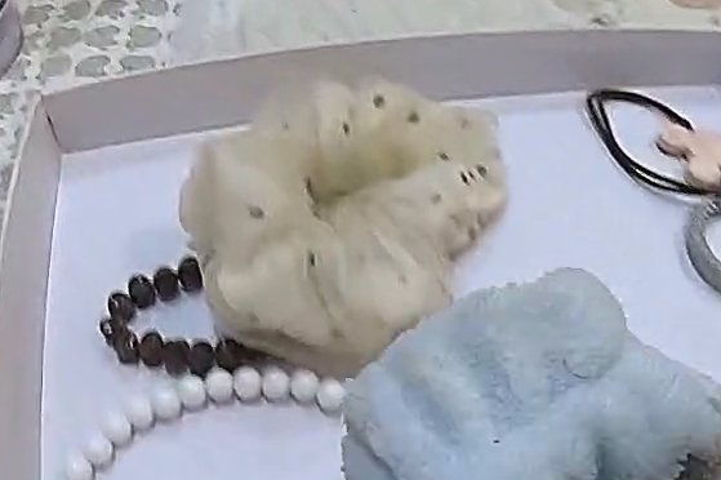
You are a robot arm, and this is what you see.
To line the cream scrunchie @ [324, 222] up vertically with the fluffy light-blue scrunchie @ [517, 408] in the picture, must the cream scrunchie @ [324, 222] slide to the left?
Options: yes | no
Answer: no
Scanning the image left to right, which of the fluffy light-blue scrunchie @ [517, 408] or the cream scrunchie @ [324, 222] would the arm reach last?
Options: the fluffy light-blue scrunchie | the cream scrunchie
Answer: the fluffy light-blue scrunchie
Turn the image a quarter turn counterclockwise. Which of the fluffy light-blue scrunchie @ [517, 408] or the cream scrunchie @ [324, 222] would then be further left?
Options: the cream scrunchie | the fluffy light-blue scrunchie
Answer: the cream scrunchie
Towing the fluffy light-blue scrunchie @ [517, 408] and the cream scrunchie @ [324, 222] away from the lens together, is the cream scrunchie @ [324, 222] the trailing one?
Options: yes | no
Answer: no
